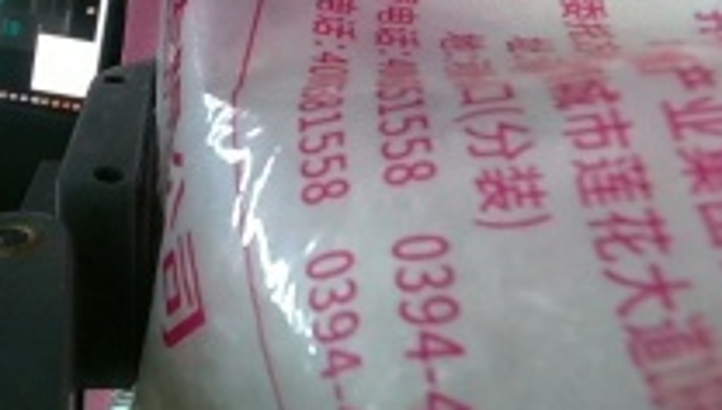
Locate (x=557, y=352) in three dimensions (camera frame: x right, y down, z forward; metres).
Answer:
(0.016, 0.012, 0.071)

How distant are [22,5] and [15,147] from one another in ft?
1.315

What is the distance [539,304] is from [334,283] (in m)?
0.018

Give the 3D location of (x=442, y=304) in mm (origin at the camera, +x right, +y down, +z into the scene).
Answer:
(7, 9, 73)

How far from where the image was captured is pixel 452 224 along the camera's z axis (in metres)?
0.076

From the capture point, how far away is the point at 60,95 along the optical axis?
60.96 inches

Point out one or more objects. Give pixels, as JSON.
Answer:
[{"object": "film", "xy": [550, 140]}]

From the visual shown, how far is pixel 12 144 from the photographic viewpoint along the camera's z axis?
1720 millimetres

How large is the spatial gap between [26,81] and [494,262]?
1.649 meters

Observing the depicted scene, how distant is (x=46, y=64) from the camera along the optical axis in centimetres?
152.0

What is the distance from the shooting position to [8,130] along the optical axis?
170.5 centimetres

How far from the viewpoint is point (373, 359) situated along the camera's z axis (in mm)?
71

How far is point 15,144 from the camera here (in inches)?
67.71

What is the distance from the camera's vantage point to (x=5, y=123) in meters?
1.700
